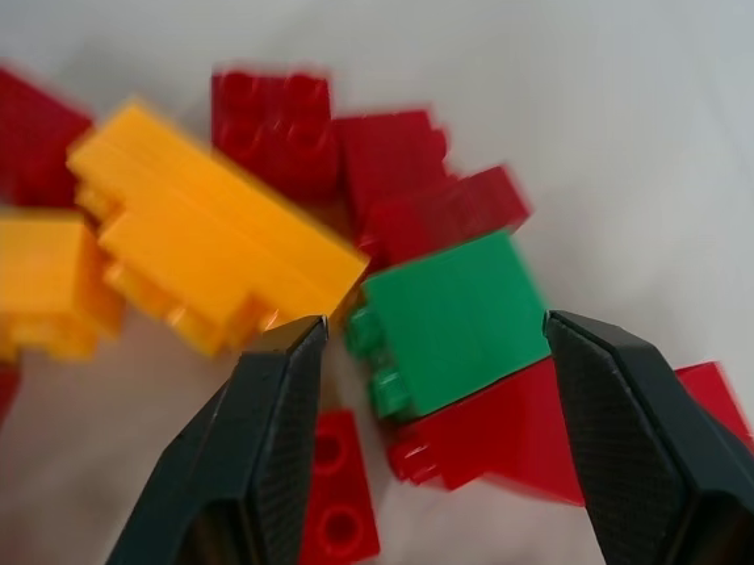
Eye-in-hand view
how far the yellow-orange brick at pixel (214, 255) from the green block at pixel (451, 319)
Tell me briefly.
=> Around 5.2 cm.
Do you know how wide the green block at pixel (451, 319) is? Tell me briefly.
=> About 4.2 cm across.
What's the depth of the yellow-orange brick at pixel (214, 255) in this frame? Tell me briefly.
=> Its depth is about 10.6 cm.
